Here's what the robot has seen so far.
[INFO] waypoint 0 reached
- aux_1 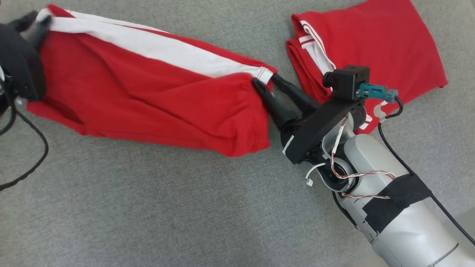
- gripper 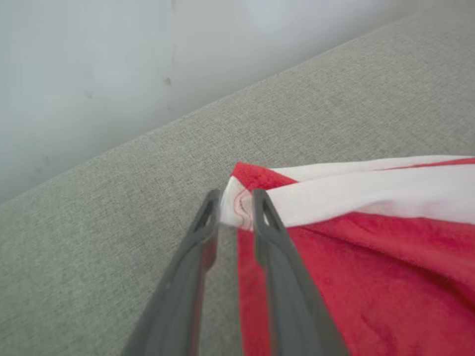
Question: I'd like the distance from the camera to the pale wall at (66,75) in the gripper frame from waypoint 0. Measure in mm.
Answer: Approx. 198 millimeters

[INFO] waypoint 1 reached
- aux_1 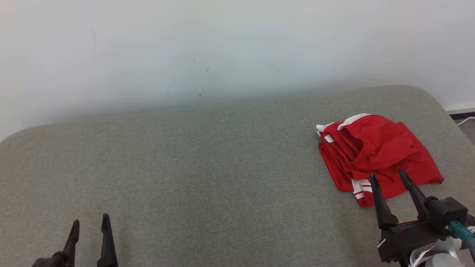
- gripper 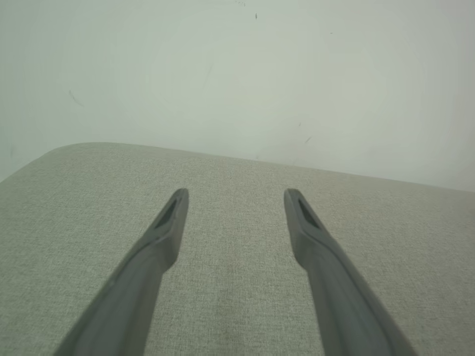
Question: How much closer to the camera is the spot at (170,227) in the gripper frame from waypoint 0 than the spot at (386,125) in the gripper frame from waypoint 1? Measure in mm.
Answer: 453 millimeters

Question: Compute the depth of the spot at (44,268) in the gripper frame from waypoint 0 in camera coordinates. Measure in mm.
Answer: Approx. 120 millimeters

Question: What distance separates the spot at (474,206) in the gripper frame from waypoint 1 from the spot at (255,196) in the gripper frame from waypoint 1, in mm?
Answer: Approx. 401 millimeters

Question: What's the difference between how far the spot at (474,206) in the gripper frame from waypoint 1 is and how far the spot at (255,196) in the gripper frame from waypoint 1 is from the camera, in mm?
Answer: Approx. 94 millimeters

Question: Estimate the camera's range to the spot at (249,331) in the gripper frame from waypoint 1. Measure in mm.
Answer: Approx. 178 millimeters

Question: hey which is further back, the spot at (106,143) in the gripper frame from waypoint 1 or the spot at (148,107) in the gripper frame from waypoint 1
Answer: The spot at (148,107) in the gripper frame from waypoint 1

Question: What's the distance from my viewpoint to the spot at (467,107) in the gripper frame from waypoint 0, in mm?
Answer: Approx. 158 millimeters

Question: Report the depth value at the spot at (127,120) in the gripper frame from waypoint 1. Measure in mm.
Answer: Approx. 557 millimeters

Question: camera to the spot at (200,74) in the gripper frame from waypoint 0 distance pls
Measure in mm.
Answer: Approx. 273 millimeters

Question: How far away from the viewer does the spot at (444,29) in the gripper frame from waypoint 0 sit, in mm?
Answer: Approx. 214 millimeters

